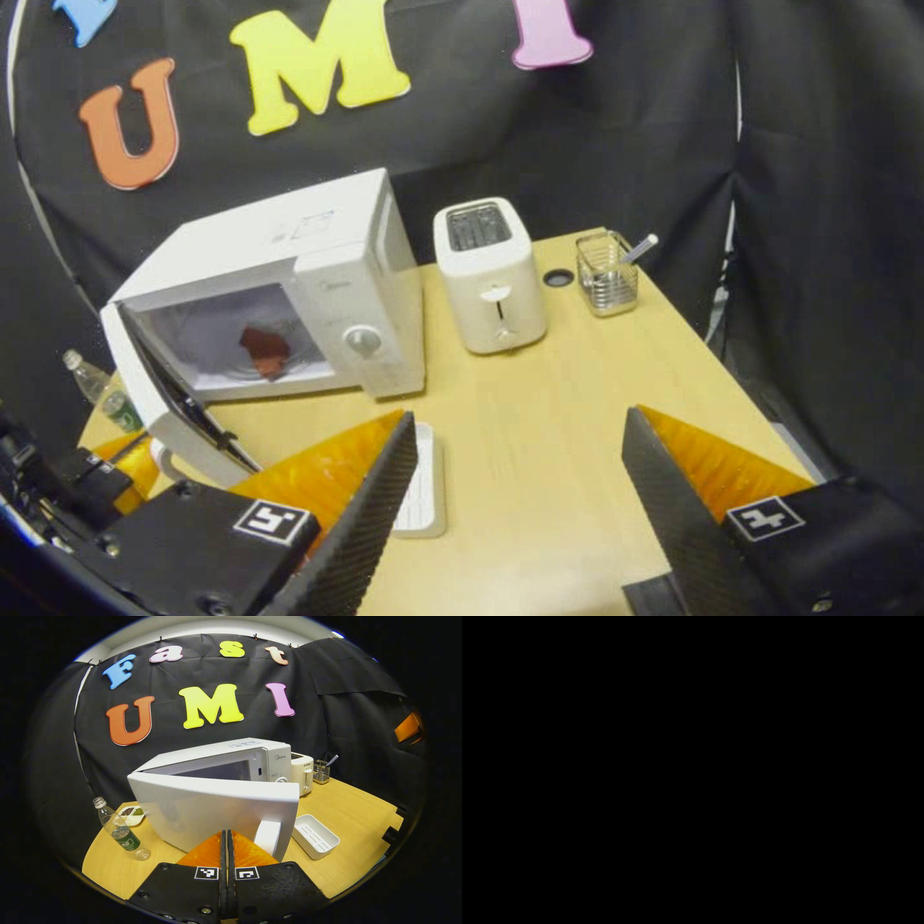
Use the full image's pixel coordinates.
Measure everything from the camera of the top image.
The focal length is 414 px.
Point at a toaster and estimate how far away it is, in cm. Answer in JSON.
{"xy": [485, 273], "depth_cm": 51.4}
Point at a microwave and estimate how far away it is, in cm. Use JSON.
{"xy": [291, 279], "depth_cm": 42.7}
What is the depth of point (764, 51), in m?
0.623
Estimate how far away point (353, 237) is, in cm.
43.4
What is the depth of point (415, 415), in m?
0.504
